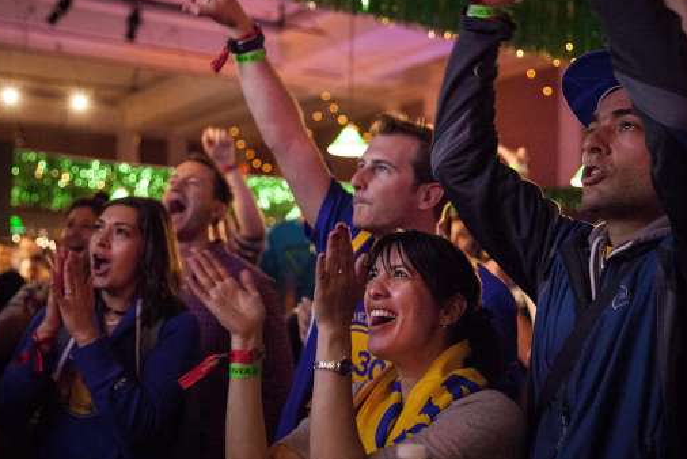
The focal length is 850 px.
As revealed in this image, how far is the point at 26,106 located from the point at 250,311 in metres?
12.9

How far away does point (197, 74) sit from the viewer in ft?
34.6

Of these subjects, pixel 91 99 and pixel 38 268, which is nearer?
pixel 38 268

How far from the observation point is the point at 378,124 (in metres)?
2.42

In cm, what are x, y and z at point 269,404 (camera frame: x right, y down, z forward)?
(-25, 59, 287)

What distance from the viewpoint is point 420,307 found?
177cm

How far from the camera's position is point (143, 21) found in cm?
937

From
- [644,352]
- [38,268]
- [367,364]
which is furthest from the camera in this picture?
[38,268]

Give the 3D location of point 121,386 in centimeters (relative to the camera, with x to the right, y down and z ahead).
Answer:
(-54, 38, 205)

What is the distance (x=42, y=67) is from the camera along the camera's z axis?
1160 centimetres

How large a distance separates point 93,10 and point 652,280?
29.0 feet

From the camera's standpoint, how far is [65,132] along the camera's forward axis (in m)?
14.6

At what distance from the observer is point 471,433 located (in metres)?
1.50

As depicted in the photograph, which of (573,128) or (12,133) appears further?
(12,133)

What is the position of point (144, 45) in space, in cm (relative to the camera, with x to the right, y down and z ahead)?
(-226, -209, 965)

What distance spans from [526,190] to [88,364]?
112cm

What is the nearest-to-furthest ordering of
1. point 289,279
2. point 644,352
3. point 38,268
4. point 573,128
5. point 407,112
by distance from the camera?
point 644,352 → point 289,279 → point 38,268 → point 573,128 → point 407,112

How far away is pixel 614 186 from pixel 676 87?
0.99 ft

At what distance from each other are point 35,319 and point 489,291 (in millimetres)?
1424

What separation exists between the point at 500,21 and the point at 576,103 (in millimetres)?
327

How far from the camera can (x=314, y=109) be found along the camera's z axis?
1239 cm

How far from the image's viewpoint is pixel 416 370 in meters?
1.76

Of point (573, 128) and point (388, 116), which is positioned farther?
point (573, 128)
